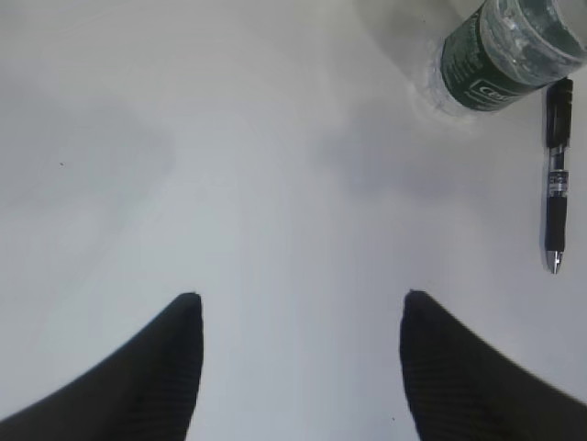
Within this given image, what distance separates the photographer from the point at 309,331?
0.309 meters

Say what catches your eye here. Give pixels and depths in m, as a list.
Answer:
- bottle (509, 50): 0.233 m

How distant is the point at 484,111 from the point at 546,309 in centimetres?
14.7

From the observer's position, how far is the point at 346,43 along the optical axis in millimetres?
323

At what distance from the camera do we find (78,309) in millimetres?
298

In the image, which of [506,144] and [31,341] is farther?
[506,144]

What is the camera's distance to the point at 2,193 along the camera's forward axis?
299mm

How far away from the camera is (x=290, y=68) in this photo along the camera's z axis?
319mm

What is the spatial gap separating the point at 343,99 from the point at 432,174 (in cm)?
8.3

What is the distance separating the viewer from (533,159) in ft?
1.081

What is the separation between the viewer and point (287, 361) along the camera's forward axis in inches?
12.08

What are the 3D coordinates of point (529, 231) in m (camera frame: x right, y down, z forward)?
(0.169, 0.018, 0.326)

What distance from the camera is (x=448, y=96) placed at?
303 millimetres

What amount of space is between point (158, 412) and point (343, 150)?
0.827ft

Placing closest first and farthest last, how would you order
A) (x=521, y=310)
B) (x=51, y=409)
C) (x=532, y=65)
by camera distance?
(x=51, y=409) < (x=532, y=65) < (x=521, y=310)

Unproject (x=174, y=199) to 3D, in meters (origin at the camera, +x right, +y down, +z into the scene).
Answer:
(-0.081, -0.004, 0.307)

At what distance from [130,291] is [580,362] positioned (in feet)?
1.042

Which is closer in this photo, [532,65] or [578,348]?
[532,65]
